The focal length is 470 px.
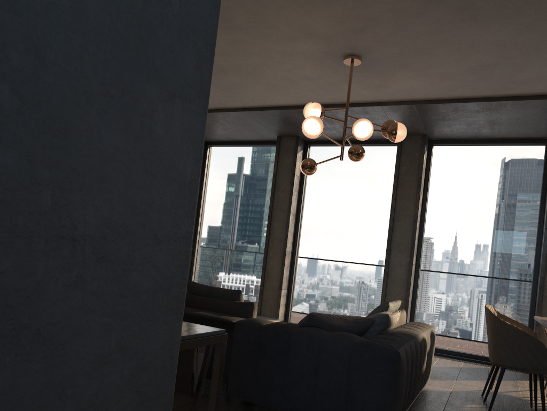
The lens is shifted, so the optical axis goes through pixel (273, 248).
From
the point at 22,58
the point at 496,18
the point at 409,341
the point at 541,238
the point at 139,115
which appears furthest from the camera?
the point at 541,238

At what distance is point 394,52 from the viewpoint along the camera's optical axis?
4359mm

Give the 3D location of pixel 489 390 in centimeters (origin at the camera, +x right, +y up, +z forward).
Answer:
(186, -122, 406)

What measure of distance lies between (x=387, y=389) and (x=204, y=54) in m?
2.39

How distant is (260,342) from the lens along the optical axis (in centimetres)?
312

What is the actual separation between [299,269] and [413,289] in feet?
5.85

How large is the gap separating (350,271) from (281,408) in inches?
170

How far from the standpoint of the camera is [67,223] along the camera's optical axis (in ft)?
1.90

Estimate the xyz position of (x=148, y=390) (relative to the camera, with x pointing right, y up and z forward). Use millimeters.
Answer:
(-198, -224, 747)

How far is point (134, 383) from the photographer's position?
2.36ft

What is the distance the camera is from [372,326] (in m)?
3.37

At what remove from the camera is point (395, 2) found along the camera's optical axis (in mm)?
3578

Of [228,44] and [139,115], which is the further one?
[228,44]

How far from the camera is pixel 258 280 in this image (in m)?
7.80

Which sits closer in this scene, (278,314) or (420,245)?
(420,245)

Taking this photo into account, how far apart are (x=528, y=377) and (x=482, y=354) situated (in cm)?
75

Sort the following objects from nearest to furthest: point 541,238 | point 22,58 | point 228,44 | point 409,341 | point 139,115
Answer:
point 22,58
point 139,115
point 409,341
point 228,44
point 541,238

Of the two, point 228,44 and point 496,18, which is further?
point 228,44

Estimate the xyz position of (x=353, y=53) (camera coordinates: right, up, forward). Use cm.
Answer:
(76, 185, 448)

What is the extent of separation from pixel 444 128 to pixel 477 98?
3.28 ft

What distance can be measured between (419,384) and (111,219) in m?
3.44

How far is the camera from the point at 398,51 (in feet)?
14.2

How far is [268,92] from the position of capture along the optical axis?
5.76 metres
